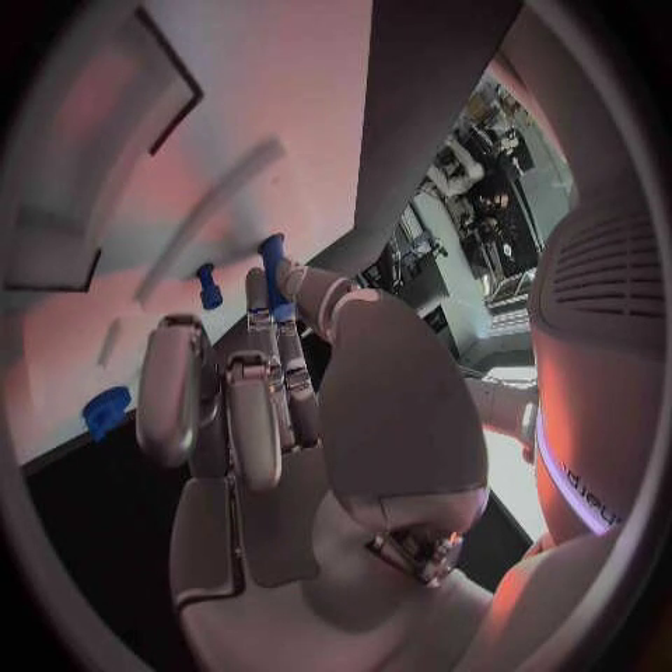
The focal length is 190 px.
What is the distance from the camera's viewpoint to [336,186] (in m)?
0.132

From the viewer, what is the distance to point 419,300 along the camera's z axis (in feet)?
4.630

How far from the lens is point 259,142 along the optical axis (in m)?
0.063

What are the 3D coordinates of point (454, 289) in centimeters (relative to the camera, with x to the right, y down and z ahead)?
(193.1, -57.6, 257.9)

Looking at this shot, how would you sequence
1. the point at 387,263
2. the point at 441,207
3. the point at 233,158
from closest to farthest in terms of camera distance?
the point at 233,158 → the point at 387,263 → the point at 441,207

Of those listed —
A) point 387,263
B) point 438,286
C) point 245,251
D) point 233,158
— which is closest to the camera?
point 233,158

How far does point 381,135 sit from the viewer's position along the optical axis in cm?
10.3

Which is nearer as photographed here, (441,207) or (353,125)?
(353,125)

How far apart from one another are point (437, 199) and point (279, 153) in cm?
322.6

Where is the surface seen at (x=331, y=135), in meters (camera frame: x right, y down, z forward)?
(-0.001, -0.090, 0.083)

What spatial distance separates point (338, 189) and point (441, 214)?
10.239ft

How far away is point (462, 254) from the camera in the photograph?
2.469 m

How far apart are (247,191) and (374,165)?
0.112 m

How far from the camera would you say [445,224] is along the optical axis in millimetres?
2405

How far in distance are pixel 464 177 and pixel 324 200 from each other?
96.92 inches

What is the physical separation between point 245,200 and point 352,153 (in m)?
0.077

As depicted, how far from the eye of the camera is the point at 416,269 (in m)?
1.406

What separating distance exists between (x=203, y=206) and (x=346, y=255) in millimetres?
285

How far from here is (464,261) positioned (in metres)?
2.491

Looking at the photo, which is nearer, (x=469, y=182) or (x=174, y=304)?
(x=174, y=304)

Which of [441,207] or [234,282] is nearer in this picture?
[234,282]

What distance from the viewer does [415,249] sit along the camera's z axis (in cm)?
137.8

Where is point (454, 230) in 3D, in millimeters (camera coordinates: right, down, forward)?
(1906, -1304, 2406)
